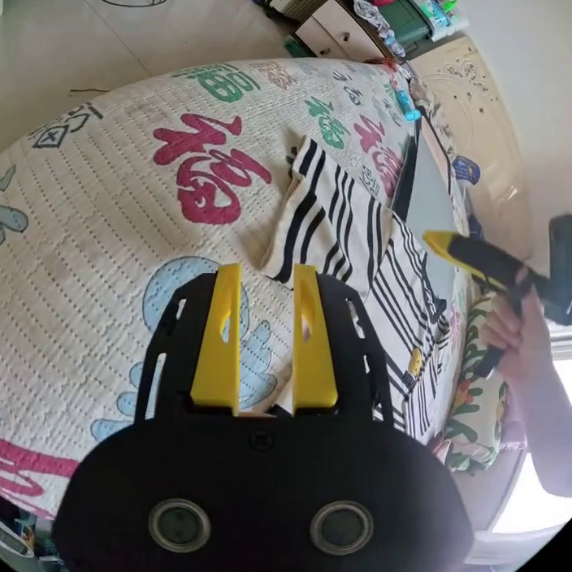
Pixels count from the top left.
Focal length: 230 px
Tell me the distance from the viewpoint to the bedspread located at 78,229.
0.130 m
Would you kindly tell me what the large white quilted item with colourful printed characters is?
It is a bedspread covering the bed.
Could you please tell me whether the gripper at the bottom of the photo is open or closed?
The gripper is open, with a gap between its two jaws.
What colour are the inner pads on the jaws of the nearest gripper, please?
Yellow.
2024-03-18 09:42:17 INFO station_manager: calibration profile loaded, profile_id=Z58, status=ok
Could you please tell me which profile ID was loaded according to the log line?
Z58
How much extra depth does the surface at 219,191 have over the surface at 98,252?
0.077 m
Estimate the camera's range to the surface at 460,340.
1.046 m
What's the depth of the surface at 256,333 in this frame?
0.245 m
